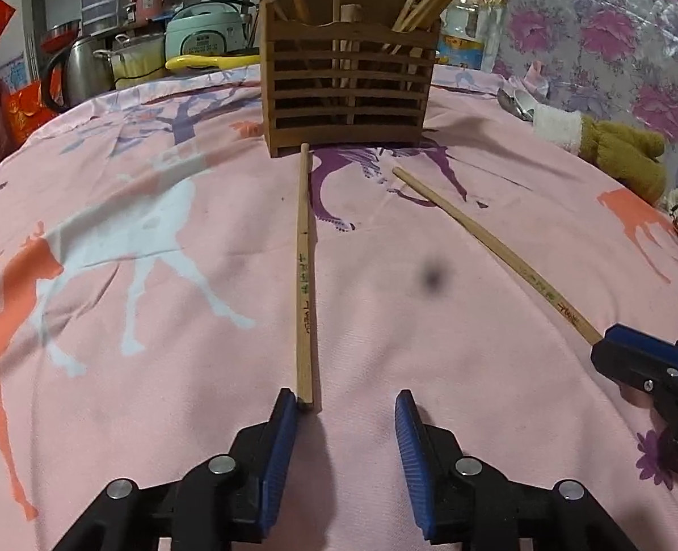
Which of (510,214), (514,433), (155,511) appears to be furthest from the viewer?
(510,214)

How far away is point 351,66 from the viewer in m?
0.249

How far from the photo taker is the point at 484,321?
0.157 m

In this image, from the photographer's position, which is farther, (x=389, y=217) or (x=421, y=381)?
(x=389, y=217)

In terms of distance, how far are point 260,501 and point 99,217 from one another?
0.219 meters

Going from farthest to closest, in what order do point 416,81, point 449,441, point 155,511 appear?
point 416,81 → point 449,441 → point 155,511

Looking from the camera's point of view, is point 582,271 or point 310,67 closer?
point 582,271

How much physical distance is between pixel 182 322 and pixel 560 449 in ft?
0.568

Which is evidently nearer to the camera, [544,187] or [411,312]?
[411,312]

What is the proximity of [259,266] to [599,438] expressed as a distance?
18.4 centimetres

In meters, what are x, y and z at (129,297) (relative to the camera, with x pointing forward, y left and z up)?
(0.156, 0.108, -0.009)

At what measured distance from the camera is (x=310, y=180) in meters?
0.239

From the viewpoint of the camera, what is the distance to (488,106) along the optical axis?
0.488 metres

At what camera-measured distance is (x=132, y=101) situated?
450 mm

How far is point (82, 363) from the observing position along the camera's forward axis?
125 millimetres

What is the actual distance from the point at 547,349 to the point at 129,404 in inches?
7.43

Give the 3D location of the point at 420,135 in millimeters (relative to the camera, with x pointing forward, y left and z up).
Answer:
(308, -76, 134)

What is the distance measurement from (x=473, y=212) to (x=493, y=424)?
155mm

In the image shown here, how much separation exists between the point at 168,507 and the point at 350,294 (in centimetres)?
12.2

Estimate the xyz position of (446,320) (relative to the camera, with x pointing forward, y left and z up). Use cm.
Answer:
(15.6, -5.0, -2.0)

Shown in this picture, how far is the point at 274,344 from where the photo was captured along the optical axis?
0.464 feet

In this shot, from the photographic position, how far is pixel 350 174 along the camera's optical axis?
0.248 meters

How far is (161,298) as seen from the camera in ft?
0.514
